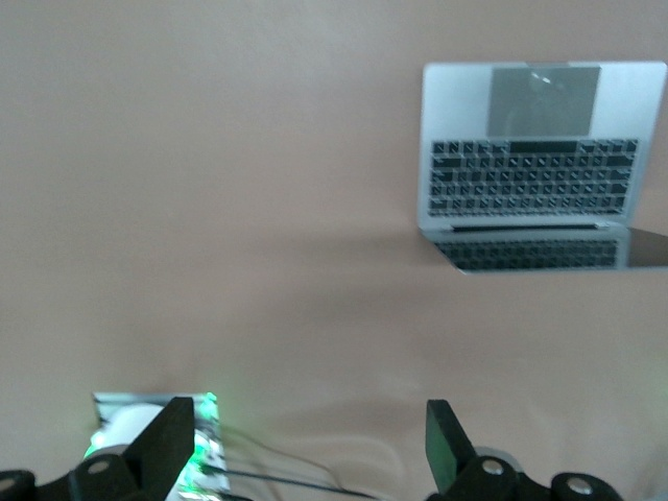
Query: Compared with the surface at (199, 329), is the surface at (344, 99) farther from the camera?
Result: No.
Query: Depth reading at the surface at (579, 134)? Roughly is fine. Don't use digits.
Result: Fifty-two centimetres.
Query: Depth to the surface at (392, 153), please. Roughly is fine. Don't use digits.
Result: Fifty-three centimetres.
